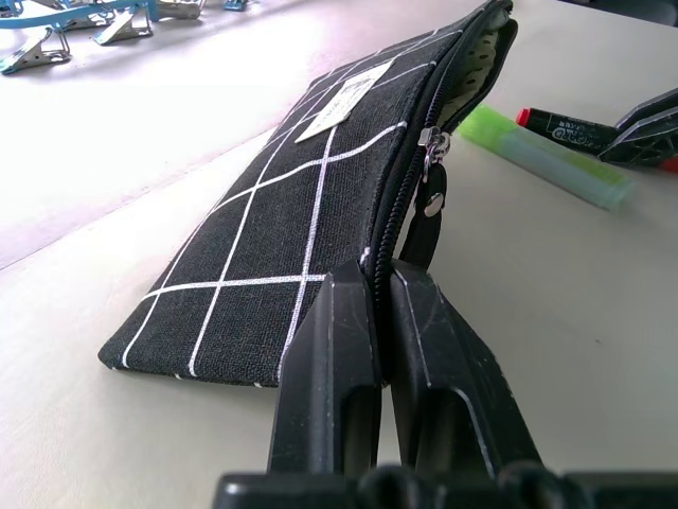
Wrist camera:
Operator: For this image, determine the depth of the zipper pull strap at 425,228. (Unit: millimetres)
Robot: 121 mm
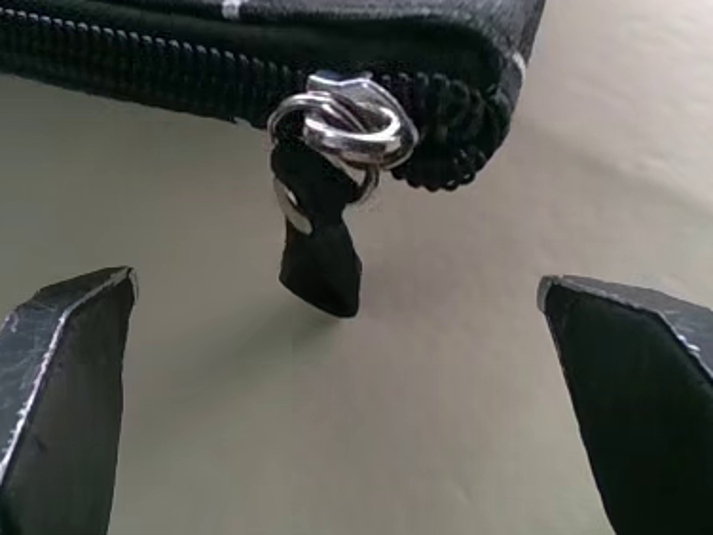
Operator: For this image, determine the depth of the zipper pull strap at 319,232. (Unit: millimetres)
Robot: 96 mm
